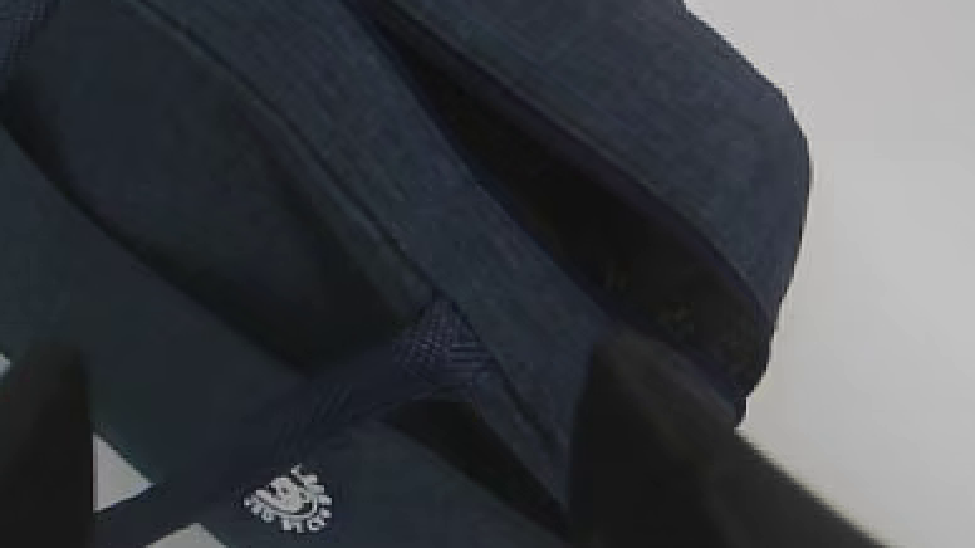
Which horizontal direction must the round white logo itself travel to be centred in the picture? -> right
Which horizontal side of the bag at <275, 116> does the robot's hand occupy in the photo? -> right
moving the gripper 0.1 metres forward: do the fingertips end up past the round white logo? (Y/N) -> N
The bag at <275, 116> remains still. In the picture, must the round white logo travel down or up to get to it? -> up
